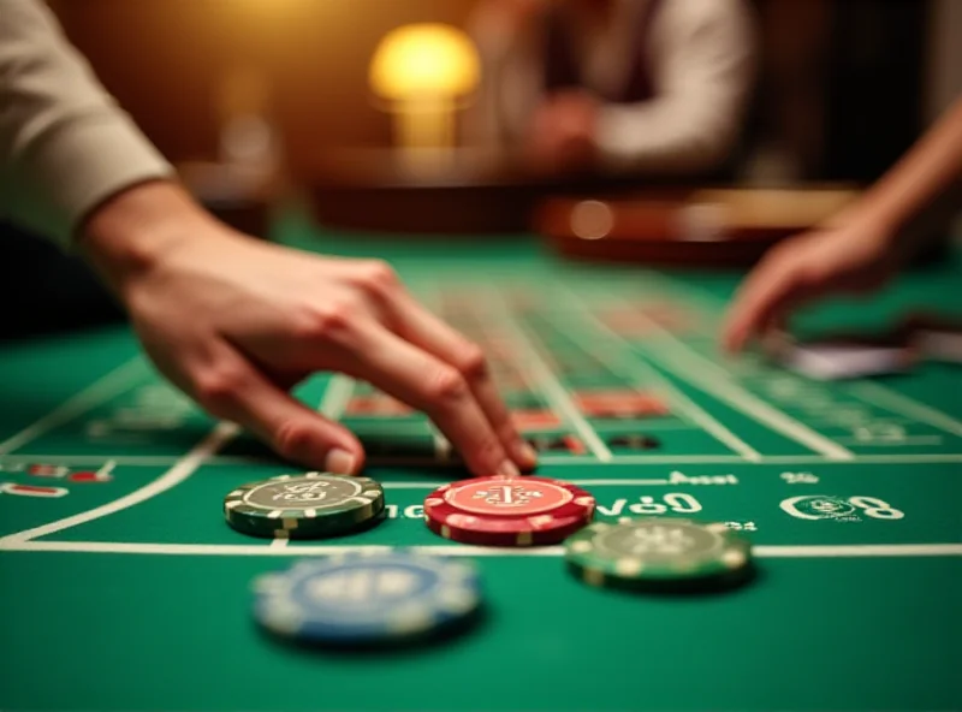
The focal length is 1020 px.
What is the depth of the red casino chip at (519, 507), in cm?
24.2
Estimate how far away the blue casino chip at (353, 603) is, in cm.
18.7
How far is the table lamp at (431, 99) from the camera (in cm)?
204.0
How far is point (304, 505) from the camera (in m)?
0.246
